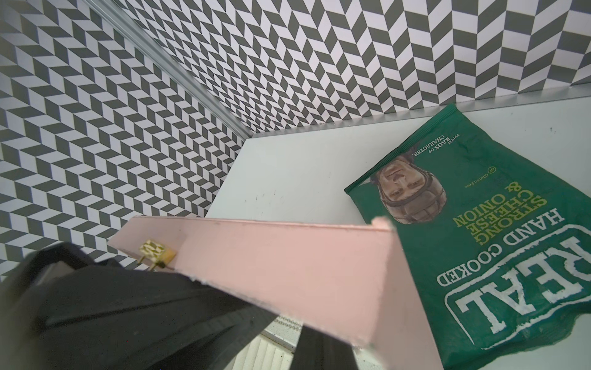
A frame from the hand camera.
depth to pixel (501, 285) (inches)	7.5
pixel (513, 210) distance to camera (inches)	8.4
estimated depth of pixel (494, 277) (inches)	7.7
